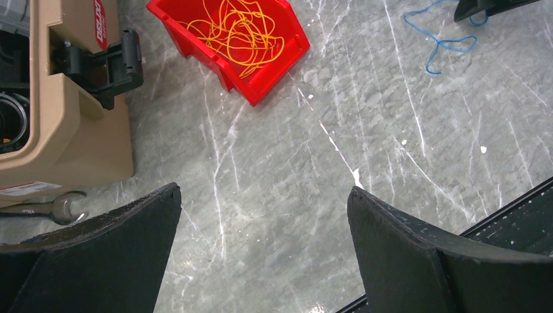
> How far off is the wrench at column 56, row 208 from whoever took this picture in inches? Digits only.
14.4
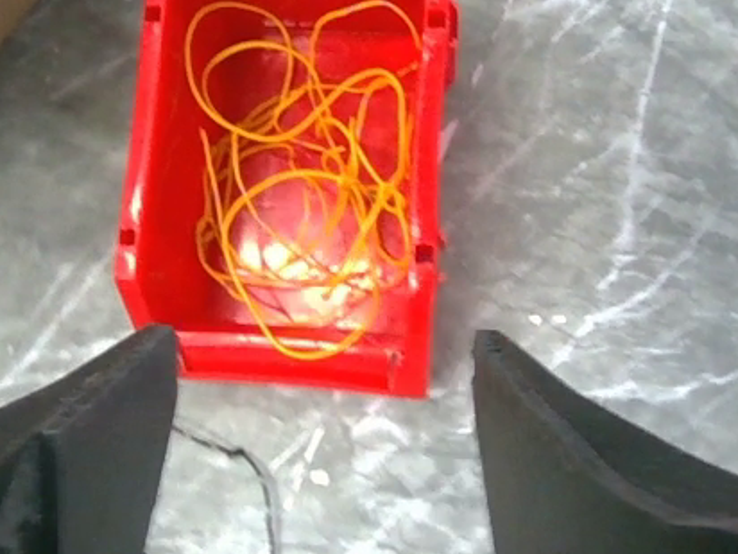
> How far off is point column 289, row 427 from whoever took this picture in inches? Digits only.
14.3
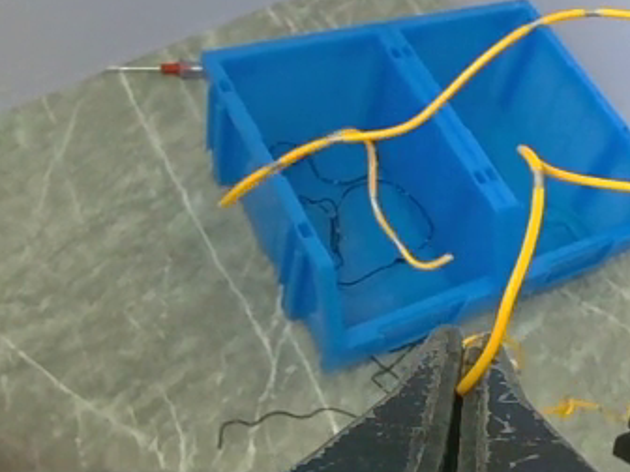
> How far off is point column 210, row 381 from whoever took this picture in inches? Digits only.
23.7
